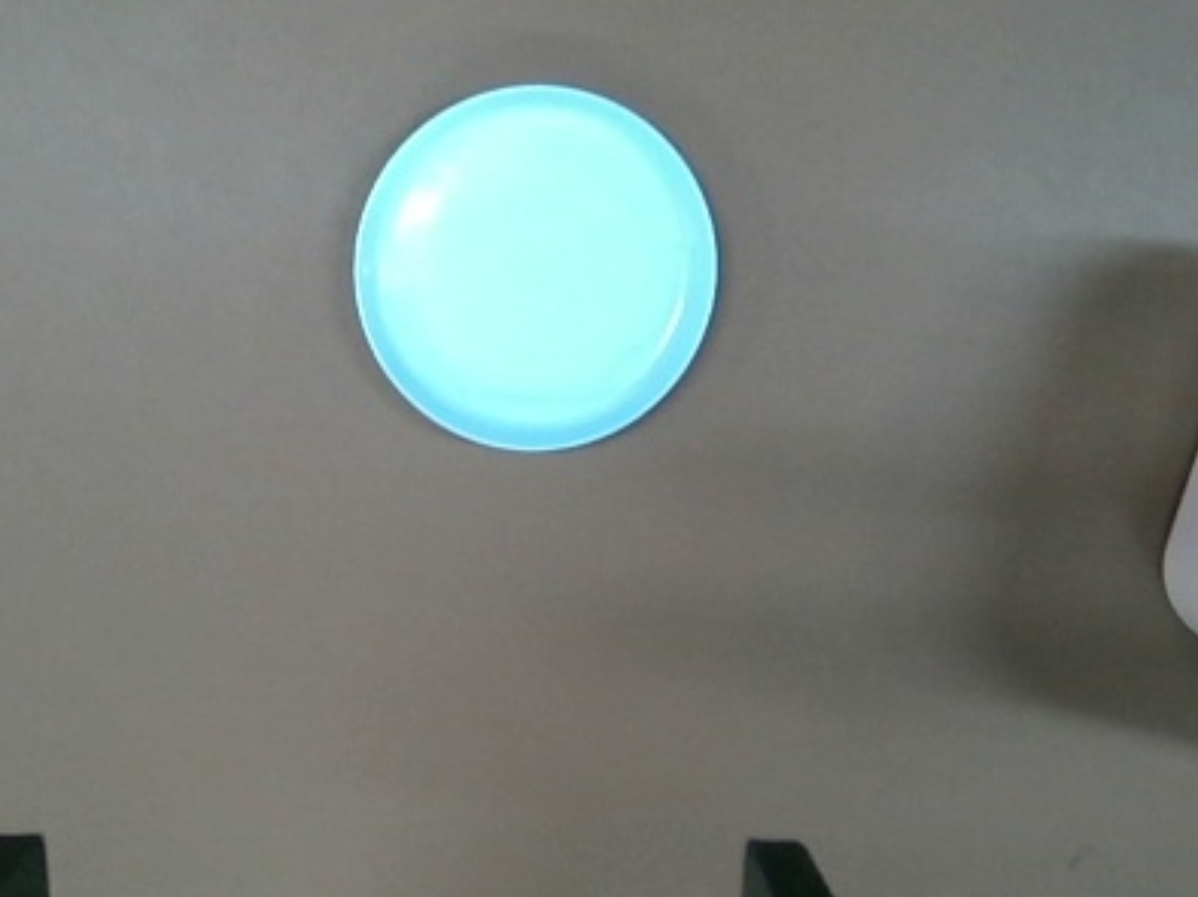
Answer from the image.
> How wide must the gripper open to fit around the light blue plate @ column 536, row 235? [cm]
~18.5 cm
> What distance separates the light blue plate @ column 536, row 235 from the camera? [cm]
~60.9 cm
